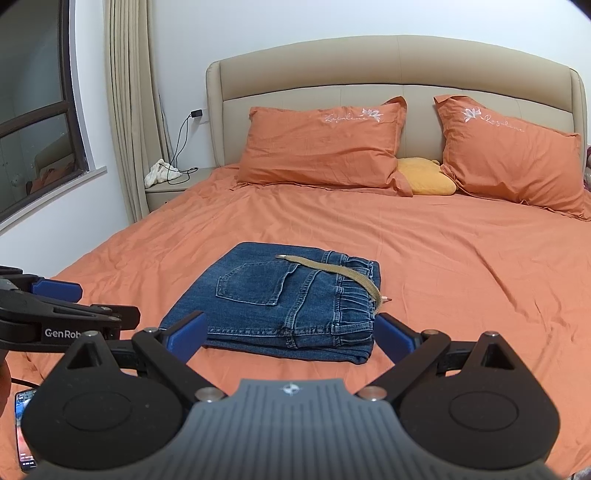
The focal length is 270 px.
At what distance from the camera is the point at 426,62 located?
850mm

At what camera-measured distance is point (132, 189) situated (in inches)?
56.09

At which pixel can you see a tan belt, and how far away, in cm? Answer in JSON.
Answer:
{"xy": [332, 269], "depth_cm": 45.5}

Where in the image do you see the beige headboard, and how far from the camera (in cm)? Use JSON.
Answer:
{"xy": [369, 74], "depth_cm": 97.6}

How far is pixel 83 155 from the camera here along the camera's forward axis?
1.18m

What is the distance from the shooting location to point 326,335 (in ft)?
1.12

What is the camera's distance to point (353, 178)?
2.934 feet

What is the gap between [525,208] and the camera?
2.173 ft

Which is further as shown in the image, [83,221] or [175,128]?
[175,128]

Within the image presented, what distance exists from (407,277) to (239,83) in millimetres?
1238

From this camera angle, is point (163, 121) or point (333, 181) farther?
point (163, 121)

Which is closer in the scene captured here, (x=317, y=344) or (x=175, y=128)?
(x=317, y=344)

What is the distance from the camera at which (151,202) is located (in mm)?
1467

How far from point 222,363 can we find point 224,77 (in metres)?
1.38

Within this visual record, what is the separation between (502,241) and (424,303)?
328 mm

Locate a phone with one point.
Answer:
(21, 433)

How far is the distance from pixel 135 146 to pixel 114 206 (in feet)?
1.28

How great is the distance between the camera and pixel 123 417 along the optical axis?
4.3 cm

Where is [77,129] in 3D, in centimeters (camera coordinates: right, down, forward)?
(-123.7, -66.3, 109.6)

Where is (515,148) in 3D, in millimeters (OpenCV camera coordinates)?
(767, -334, 674)
